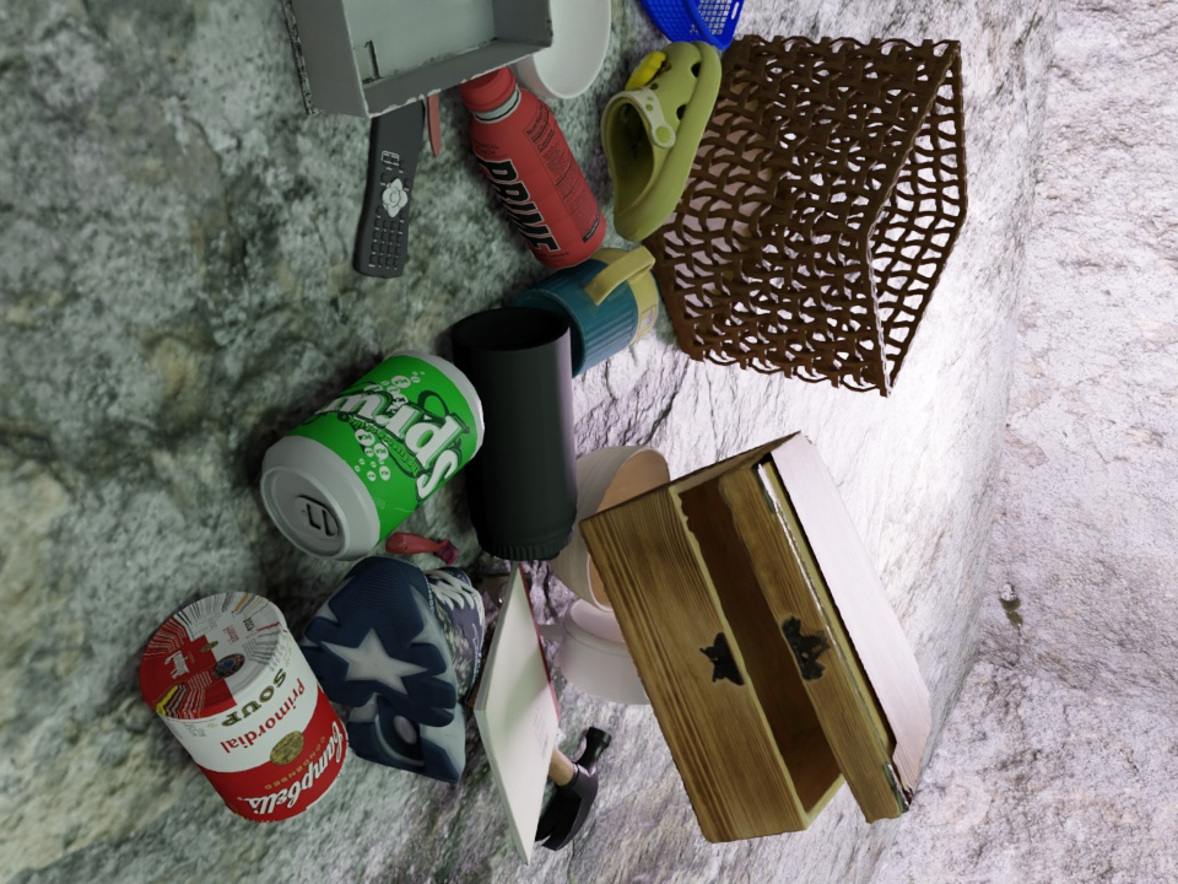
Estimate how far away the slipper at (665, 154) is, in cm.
93.5
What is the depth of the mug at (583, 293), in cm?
88.8
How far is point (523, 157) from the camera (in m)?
0.779
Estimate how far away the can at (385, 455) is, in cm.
71.8
